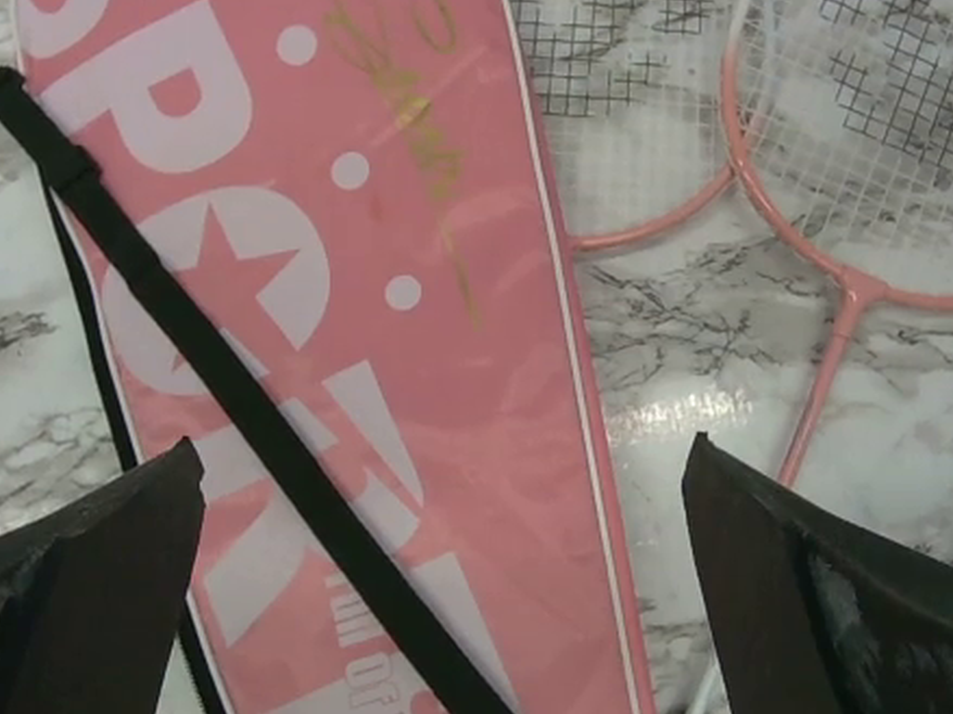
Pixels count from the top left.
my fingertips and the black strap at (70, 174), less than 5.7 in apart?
no
